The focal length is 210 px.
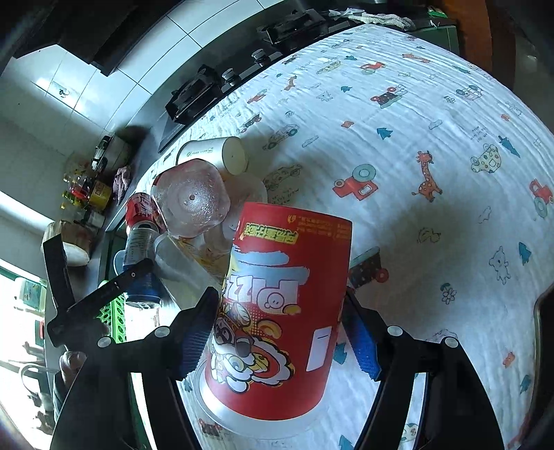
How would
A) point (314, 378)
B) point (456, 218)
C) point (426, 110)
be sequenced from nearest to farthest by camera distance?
1. point (314, 378)
2. point (456, 218)
3. point (426, 110)

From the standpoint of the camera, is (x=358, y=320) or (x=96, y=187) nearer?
(x=358, y=320)

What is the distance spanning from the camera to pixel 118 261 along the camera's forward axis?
27.8 centimetres

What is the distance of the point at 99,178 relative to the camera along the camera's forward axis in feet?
2.40

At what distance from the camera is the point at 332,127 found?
220mm

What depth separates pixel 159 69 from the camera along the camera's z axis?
24.92 inches

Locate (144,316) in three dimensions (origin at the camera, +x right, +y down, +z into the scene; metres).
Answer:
(-0.226, 0.140, 0.296)

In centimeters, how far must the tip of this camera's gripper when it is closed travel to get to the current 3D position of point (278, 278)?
4.9

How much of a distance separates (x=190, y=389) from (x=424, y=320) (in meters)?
0.27

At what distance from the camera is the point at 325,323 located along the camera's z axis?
88mm

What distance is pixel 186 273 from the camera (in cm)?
21.6

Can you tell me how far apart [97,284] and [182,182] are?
29.71 inches

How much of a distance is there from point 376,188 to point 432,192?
2.05 inches

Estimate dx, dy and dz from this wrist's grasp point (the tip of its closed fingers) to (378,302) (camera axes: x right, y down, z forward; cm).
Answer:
(7.6, 1.4, 1.3)

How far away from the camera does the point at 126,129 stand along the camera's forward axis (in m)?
0.80

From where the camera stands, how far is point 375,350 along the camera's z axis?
0.221ft

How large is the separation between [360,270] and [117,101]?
120.2cm

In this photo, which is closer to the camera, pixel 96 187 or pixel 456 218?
pixel 456 218

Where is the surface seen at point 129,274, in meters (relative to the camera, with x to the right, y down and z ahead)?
(-0.174, 0.046, 0.206)

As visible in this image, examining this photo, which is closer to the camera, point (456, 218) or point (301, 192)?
point (456, 218)

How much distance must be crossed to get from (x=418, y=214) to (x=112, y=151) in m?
1.12

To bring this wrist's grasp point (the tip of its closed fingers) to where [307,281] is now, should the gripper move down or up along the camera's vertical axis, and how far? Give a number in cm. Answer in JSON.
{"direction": "up", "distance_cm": 1.8}

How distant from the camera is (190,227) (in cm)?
17.1

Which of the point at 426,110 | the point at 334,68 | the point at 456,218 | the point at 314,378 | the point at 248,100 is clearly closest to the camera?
the point at 314,378

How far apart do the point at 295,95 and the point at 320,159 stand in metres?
0.16

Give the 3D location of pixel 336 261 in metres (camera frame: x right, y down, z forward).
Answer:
(0.027, 0.012, 0.092)

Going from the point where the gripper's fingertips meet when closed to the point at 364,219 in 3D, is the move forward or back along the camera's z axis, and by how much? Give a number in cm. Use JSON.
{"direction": "forward", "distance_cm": 4.1}
